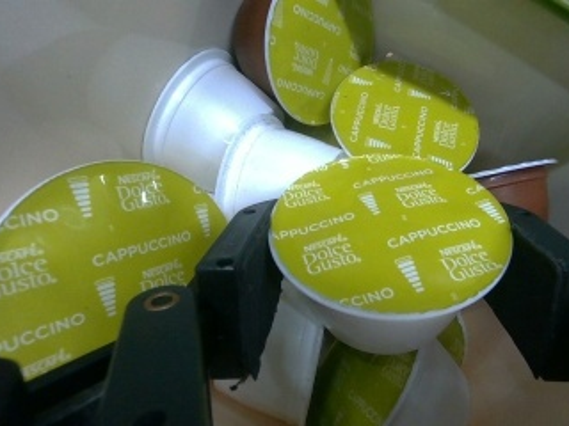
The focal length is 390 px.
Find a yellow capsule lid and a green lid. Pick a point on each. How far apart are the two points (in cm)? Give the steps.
Yellow capsule lid: at (392, 228), depth ≈ 7.5 cm
Green lid: at (402, 112), depth ≈ 13.7 cm
Offset across the image ≈ 4.0 cm
Depth offset = 13.7 - 7.5 = 6.2 cm
Straight-line distance = √(offset across the image² + depth offset²) = √(4.0² + 6.2²) = 7.4 cm
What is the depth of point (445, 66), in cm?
14.6
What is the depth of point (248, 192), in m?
0.11
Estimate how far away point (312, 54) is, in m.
0.13
